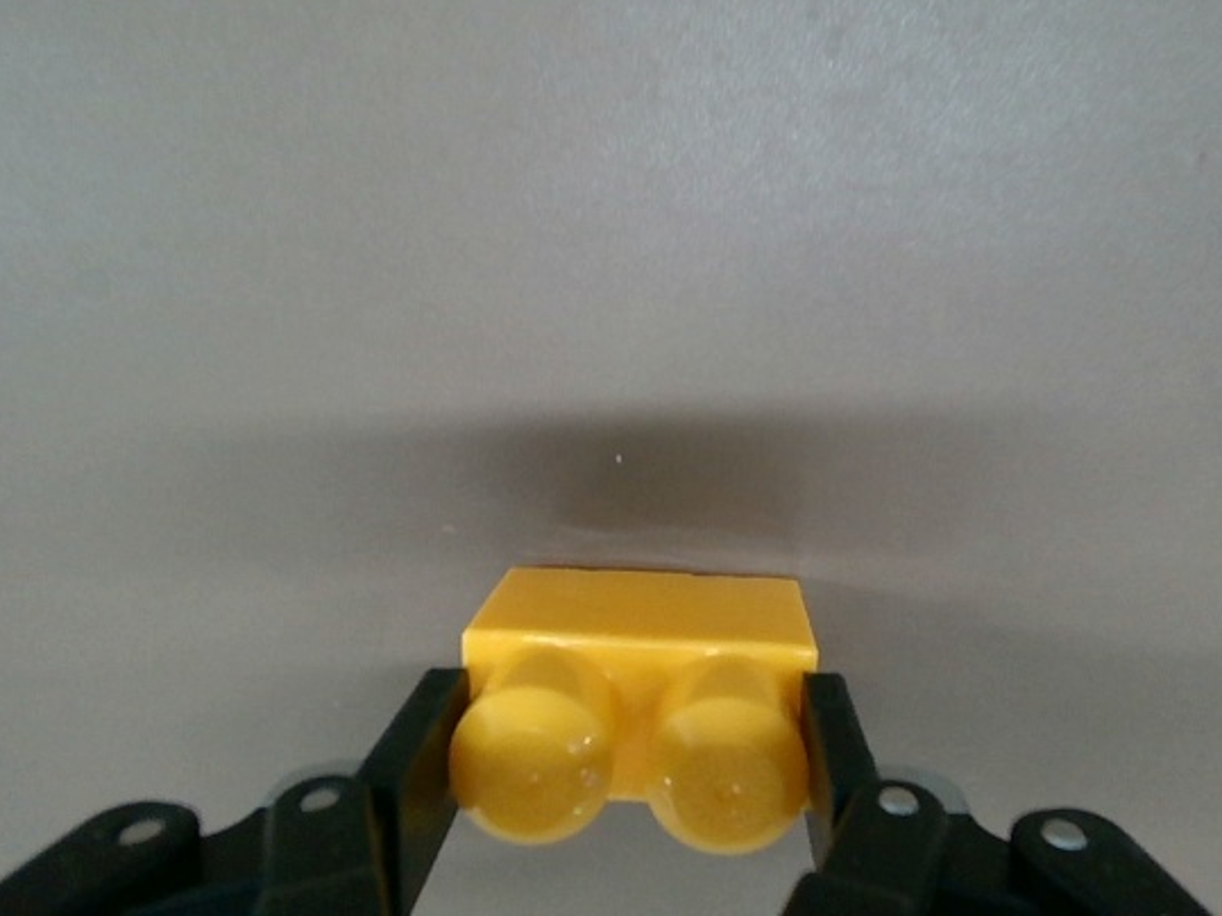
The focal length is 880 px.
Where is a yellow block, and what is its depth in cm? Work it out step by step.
Location: (620, 683)
Edges: (472, 701), (796, 716)
Size in the image = √((796 − 472)² + (716 − 701)²) = 324 px
Actual size ≈ 5.3 cm
Distance from the camera = focal length × actual size ÷ size in the image = 880 × 5.3 ÷ 324 = 14.4 cm
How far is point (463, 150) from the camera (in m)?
0.178
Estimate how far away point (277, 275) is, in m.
0.183
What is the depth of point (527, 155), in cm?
17.7
